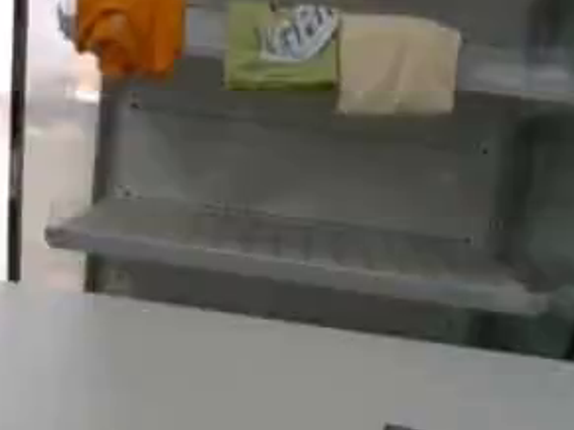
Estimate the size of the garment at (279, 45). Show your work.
Actual size ≈ 17.9 cm
Edges: (228, 44), (336, 47)
Size in the image = √((336 - 228)² + (47 - 44)²) = 108 px
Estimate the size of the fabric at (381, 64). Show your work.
Actual size ≈ 19.1 cm
Edges: (339, 63), (455, 66)
Size in the image = √((455 - 339)² + (66 - 63)²) = 116 px
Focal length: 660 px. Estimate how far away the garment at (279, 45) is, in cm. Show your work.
Depth = focal length × actual size / size in the image = 660 × 17.9 / 108 = 109.4 cm
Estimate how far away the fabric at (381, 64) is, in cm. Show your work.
Depth = focal length × actual size / size in the image = 660 × 19.1 / 116 = 108.7 cm
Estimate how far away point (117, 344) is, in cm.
53.0
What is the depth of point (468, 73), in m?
1.072
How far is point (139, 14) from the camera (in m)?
1.076
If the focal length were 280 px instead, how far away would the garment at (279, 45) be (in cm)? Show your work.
Depth = focal length × actual size / size in the image = 280 × 17.9 / 108 = 46.4 cm
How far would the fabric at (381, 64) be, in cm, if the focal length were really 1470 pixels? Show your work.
Depth = focal length × actual size / size in the image = 1470 × 19.1 / 116 = 242.0 cm
